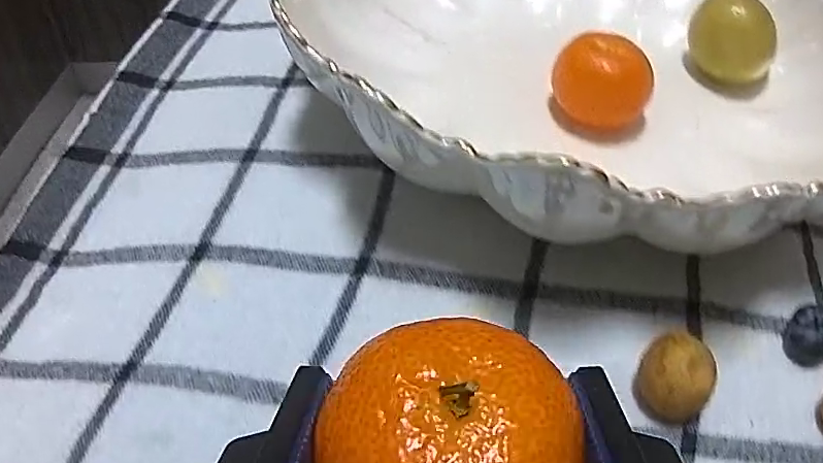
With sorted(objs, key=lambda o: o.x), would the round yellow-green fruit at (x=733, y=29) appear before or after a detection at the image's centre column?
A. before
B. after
B
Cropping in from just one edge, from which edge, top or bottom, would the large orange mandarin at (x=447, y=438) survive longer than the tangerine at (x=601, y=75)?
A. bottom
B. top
B
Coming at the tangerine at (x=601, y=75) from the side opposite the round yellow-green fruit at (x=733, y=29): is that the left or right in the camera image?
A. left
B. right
A
